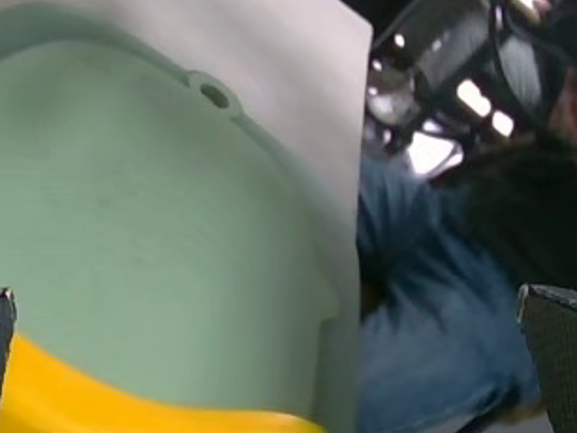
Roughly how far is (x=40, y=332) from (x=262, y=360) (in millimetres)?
94

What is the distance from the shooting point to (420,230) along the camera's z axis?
1009 mm

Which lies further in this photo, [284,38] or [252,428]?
[284,38]

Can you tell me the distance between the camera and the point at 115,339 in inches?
9.30

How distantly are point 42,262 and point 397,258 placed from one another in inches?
31.26

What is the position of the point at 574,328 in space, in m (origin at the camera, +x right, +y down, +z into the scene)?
(0.034, 0.014, 0.093)

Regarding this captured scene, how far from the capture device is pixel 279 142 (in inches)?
17.00

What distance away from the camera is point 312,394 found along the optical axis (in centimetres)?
28.7

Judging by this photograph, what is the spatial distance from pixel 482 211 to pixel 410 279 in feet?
0.470

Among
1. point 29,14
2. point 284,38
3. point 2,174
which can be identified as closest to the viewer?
point 2,174

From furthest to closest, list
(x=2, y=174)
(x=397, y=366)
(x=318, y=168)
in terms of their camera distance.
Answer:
(x=397, y=366) > (x=318, y=168) > (x=2, y=174)

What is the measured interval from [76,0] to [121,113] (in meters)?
0.095

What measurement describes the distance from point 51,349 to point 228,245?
0.380 ft

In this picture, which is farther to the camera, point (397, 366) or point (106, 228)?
point (397, 366)

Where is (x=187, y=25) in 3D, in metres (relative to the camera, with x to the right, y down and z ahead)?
(-0.064, -0.119, 0.464)

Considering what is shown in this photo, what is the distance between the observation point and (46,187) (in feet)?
0.865

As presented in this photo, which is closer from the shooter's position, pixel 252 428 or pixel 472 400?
pixel 252 428

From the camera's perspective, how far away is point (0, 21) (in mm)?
319

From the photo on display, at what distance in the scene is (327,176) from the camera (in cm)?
44.8

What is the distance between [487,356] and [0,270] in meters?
0.797

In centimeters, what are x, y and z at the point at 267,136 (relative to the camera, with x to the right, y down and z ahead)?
(-1.2, -4.5, 42.7)

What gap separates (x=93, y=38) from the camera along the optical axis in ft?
1.204

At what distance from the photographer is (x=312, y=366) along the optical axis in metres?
0.300
